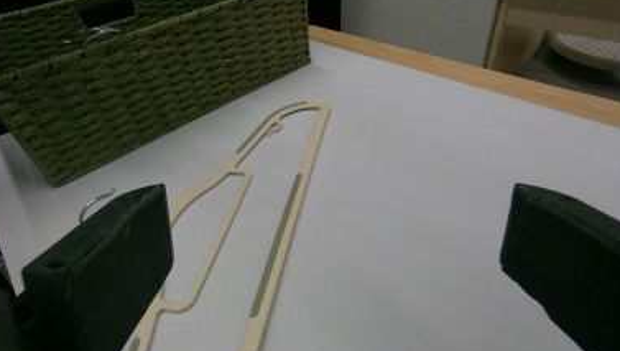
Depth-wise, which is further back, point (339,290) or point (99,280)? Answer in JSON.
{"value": "point (339,290)"}
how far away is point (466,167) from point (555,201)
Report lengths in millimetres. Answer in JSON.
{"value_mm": 270}
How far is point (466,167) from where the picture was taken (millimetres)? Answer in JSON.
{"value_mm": 334}
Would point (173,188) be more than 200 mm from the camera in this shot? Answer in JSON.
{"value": true}
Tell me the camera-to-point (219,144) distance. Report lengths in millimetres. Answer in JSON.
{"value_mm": 402}
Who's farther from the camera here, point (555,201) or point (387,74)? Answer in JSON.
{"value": "point (387,74)"}
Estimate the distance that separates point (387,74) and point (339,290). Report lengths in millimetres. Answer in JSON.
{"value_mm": 331}
